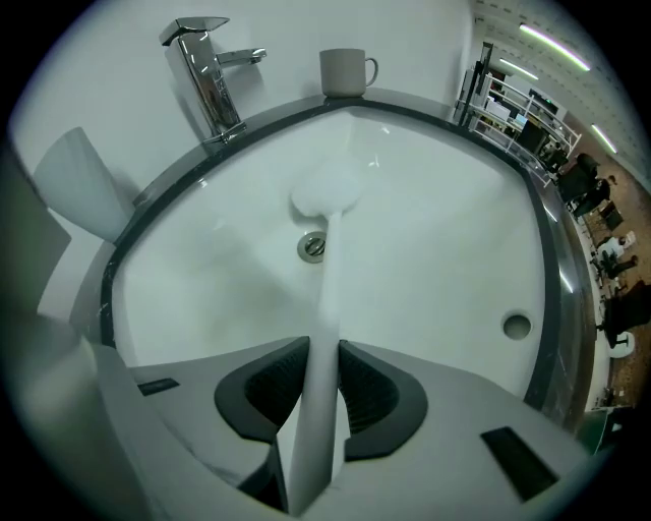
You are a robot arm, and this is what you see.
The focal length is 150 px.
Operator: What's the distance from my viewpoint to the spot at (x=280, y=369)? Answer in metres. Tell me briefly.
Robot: In this image, the depth of the spot at (x=280, y=369) is roughly 0.068 metres.
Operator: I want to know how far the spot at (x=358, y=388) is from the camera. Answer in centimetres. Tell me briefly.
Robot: The camera is separated from the spot at (x=358, y=388) by 7.1 centimetres.
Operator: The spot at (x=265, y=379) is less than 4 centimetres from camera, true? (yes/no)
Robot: No.
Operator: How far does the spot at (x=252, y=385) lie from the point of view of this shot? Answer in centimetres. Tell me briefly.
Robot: The spot at (x=252, y=385) lies at roughly 4.9 centimetres from the camera.
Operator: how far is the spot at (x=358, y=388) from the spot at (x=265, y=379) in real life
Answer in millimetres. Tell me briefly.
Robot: The spot at (x=265, y=379) and the spot at (x=358, y=388) sit about 52 millimetres from each other.
